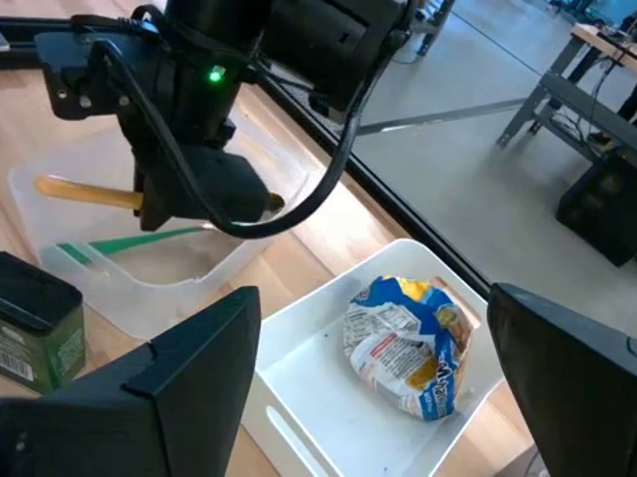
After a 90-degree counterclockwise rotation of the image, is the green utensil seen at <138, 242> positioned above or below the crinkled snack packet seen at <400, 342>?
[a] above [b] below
b
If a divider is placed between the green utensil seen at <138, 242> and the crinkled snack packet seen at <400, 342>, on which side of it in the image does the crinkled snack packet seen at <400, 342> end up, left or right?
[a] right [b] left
a
